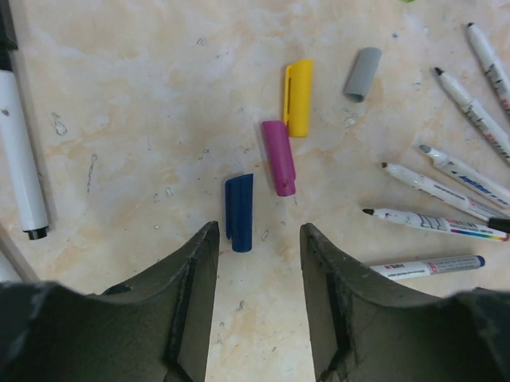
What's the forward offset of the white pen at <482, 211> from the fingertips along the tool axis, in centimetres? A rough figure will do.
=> 5 centimetres
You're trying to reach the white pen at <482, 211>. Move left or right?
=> right
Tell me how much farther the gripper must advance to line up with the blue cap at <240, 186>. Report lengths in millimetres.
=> 24 millimetres
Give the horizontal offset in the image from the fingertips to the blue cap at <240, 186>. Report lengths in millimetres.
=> left by 11 millimetres
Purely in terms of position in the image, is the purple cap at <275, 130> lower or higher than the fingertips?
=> higher
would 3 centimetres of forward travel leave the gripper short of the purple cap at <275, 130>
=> yes
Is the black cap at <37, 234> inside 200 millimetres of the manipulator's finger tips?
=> yes
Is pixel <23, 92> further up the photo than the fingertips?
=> yes
